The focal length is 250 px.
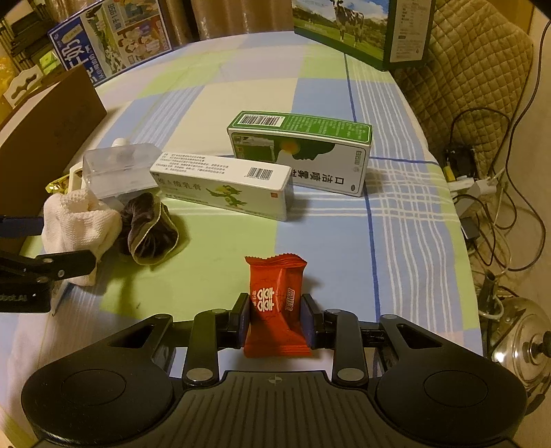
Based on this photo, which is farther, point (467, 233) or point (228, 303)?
point (467, 233)

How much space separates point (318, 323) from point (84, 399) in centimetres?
8.6

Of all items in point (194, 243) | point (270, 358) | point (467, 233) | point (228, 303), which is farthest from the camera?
point (467, 233)

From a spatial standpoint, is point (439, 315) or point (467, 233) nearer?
point (439, 315)

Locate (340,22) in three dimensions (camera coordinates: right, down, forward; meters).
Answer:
(0.113, -0.379, 0.323)

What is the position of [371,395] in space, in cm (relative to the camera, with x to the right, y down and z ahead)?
(2.3, 3.8, 5.0)

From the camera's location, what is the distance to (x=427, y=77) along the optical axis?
0.42 meters

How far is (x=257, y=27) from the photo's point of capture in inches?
42.71

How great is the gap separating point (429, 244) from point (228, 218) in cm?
16.8

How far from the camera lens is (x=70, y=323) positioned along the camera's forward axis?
0.565 feet

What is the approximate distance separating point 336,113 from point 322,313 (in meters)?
0.25

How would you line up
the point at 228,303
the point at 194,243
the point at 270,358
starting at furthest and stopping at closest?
the point at 194,243 → the point at 228,303 → the point at 270,358

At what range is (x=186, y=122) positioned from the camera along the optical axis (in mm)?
294

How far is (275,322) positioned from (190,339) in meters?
0.06

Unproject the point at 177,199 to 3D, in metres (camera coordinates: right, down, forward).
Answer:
(-0.094, -0.037, 0.231)

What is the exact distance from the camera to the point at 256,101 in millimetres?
301

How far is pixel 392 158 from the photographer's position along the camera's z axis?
0.23 m

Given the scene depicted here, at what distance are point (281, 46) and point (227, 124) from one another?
28.0cm

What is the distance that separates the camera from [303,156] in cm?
19.5

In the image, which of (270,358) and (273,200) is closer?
(270,358)

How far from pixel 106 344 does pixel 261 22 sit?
5.230 ft

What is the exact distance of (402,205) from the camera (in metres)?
0.20

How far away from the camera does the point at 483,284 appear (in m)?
0.32
